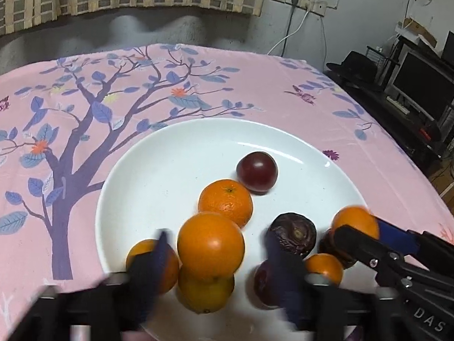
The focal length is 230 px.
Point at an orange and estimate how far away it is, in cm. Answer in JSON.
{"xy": [227, 197], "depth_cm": 18.0}
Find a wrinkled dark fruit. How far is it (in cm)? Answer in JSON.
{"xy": [296, 231], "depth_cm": 18.3}
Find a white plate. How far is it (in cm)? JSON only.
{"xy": [151, 190], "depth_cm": 21.1}
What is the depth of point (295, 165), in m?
0.268
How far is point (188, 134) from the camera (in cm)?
25.3
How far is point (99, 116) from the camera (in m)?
0.289
